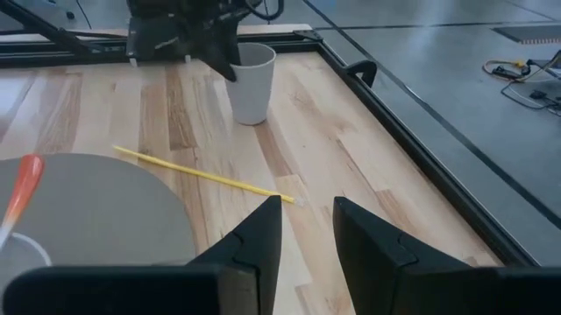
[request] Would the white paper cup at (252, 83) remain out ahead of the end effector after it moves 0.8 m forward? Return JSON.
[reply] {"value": false}
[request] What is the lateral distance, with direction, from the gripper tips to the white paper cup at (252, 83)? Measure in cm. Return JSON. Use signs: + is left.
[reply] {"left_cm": 5.3}
